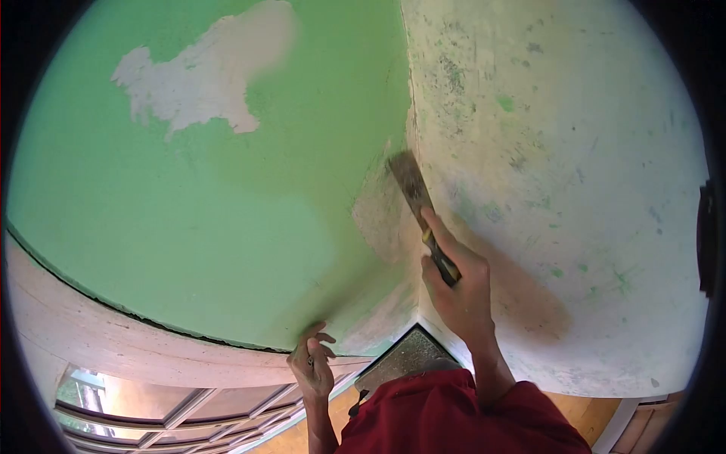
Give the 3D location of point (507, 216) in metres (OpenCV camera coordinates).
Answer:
(0.147, -0.022, 0.198)

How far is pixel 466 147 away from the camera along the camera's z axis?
182 mm

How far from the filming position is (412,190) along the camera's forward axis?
0.23m

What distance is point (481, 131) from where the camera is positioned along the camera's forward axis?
0.509ft

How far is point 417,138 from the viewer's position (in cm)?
22.7

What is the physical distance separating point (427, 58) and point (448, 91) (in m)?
0.03

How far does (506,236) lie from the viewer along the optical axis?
0.22m

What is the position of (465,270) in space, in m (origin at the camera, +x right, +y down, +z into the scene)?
(0.107, 0.032, 0.219)

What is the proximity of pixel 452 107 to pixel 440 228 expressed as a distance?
0.12m

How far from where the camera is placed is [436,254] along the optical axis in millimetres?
246

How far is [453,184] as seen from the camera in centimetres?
23.7

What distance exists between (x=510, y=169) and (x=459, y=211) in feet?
0.36

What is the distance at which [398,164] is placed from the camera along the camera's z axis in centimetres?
22.5

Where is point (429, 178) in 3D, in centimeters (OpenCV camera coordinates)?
(8.3, -7.2, 26.6)

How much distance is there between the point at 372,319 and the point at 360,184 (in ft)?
1.42

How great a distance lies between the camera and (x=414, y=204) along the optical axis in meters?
0.23

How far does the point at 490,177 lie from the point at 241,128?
201 mm

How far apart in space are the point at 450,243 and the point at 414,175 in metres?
0.08
